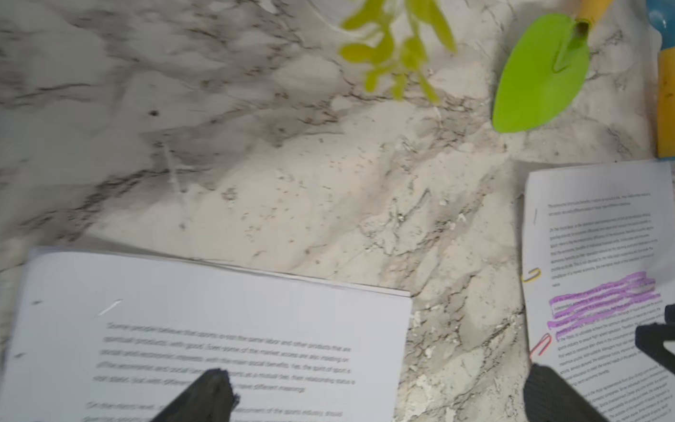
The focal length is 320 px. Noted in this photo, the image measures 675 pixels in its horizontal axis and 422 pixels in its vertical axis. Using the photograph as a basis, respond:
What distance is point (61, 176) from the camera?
18.3cm

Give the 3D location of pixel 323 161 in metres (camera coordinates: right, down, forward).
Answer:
(-0.008, -0.031, 0.216)

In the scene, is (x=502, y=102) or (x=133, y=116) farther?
(x=502, y=102)

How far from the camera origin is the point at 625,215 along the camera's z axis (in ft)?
0.94

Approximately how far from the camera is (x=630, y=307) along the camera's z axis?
0.943 feet

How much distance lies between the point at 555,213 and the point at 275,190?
0.24 metres

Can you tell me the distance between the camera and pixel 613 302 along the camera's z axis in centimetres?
28.1

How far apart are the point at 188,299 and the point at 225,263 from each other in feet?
0.09

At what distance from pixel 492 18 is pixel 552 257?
19.7 centimetres

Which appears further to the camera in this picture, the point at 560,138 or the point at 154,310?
the point at 560,138

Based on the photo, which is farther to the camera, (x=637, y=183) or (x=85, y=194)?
(x=637, y=183)

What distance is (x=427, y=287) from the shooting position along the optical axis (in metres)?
0.23

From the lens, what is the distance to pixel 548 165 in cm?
26.4

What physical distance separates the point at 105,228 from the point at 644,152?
455mm

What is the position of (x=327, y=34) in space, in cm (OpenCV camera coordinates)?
(-0.6, -11.3, 21.8)

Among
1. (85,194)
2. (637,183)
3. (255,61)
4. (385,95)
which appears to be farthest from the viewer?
(637,183)

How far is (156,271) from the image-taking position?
0.19 m

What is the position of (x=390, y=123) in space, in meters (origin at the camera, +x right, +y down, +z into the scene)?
(0.039, -0.059, 0.228)

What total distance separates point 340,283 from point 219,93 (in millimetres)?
135

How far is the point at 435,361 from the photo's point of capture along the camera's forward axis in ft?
0.77

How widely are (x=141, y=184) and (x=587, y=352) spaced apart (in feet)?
1.21

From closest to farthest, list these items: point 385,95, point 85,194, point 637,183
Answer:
point 85,194, point 385,95, point 637,183

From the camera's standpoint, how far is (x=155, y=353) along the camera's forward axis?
0.19 m
